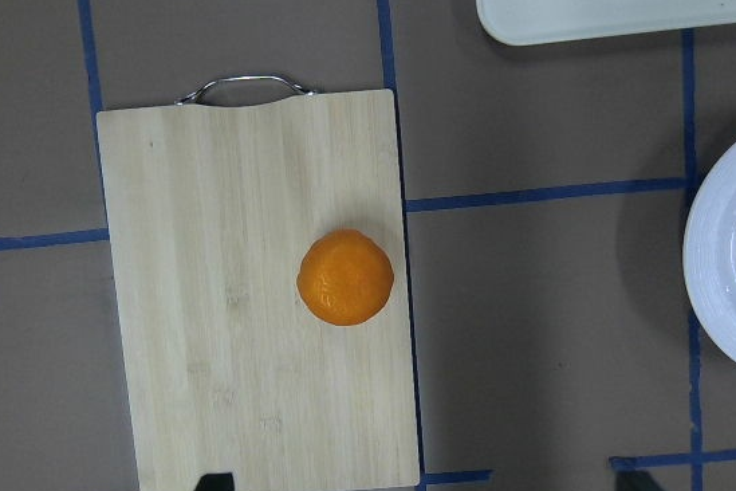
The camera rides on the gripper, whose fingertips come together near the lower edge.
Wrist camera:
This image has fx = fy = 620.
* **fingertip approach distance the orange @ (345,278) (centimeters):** 28.8
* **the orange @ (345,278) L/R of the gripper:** left
